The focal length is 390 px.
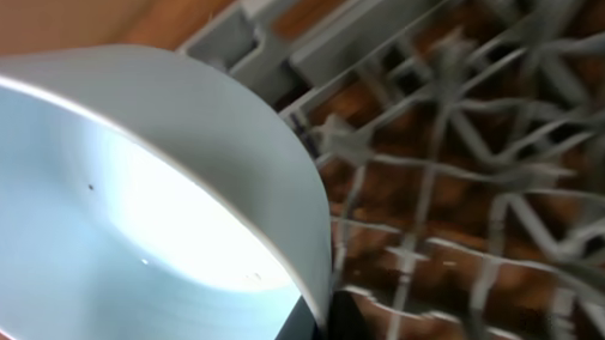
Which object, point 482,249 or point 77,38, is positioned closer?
point 482,249

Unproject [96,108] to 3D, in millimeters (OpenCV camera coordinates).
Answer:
(-35, -10, 68)

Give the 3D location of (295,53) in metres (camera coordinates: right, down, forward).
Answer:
(-0.003, -0.055, 0.182)

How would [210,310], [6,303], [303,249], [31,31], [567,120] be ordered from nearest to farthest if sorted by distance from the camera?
[303,249], [6,303], [210,310], [567,120], [31,31]

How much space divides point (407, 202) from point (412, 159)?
0.080 ft

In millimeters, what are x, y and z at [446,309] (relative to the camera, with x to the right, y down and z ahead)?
(77, 75, 203)

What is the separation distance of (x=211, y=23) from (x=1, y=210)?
96mm

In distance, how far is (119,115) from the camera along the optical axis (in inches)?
2.70

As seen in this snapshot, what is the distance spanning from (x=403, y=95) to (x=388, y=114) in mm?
13

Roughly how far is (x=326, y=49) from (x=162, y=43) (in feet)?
0.513

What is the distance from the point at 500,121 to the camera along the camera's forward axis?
199mm

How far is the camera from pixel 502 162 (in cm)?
19.5

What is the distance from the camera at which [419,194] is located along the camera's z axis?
0.212 m

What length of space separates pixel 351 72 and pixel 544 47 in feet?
0.331

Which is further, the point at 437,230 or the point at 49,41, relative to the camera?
the point at 49,41

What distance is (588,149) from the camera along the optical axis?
181 mm

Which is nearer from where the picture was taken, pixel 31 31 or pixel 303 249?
pixel 303 249

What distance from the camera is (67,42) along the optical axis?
11.58 inches

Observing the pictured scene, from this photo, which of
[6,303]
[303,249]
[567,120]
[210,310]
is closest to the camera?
[303,249]

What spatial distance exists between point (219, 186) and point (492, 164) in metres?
0.170

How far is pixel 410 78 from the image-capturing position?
0.213 meters

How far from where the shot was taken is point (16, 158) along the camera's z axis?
4.75 inches

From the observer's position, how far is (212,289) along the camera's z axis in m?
0.152
